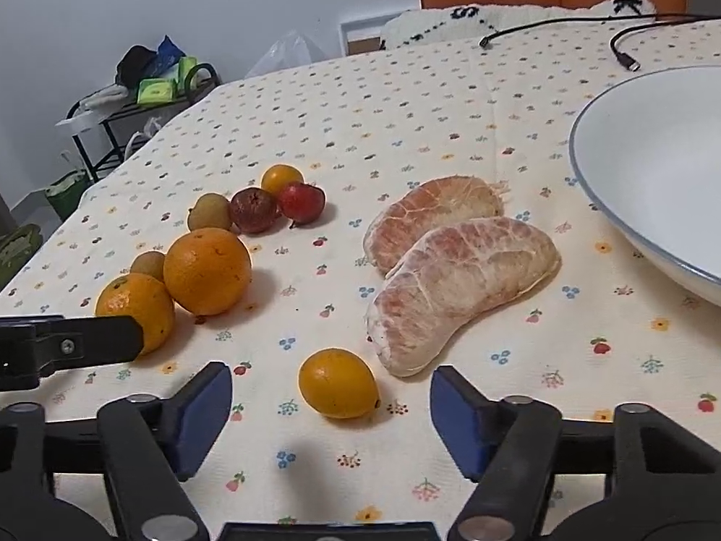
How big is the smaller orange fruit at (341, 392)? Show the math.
True size ≈ 2.6 cm
Opposite edges: (320, 351), (354, 418)
Size in the image = √((354 − 320)² + (418 − 351)²) = 75 px
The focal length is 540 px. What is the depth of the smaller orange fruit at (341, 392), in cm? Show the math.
Distance from the camera = focal length × true size ÷ size in the image = 540 × 2.6 ÷ 75 = 18.7 cm
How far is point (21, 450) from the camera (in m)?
0.070
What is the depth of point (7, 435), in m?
0.076
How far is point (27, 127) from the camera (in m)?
2.335
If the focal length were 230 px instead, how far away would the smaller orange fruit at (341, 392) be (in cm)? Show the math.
Distance from the camera = focal length × true size ÷ size in the image = 230 × 2.6 ÷ 75 = 8.0 cm
